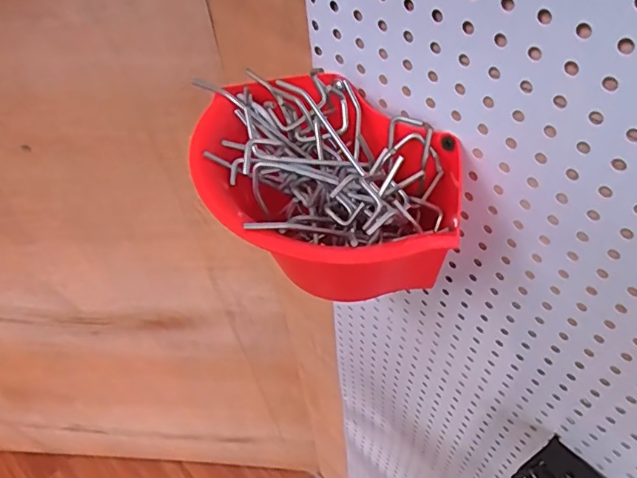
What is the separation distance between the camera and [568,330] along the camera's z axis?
29.3 cm

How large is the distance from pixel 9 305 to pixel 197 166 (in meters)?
0.619

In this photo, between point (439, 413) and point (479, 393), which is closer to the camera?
point (479, 393)

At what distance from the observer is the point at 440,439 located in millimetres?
535

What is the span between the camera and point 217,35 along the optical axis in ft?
1.251

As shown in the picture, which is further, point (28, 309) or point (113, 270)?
point (28, 309)

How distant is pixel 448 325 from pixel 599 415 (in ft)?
0.381

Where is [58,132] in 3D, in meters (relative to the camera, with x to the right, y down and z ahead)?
(-0.236, -0.097, 0.486)

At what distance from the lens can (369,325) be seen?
1.642 feet

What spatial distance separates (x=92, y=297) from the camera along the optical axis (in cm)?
70.3

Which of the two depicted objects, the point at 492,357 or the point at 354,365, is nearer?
the point at 492,357

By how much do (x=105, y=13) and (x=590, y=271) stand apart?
0.370 metres

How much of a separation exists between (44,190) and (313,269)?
1.322 ft

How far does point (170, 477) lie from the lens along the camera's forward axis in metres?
1.292

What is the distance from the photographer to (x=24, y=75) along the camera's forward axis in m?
0.434

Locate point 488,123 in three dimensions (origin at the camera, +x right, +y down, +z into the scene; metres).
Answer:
(0.083, -0.056, 0.247)

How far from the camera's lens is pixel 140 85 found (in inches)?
16.88

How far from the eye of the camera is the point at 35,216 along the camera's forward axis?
1.885 feet

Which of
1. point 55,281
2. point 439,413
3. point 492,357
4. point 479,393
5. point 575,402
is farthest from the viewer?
point 55,281

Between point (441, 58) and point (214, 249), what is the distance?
407mm

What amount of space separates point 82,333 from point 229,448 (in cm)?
55.2

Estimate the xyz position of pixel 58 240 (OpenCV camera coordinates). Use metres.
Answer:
(-0.296, 0.001, 0.610)

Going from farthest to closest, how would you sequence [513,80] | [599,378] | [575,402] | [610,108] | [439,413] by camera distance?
[439,413], [575,402], [599,378], [513,80], [610,108]
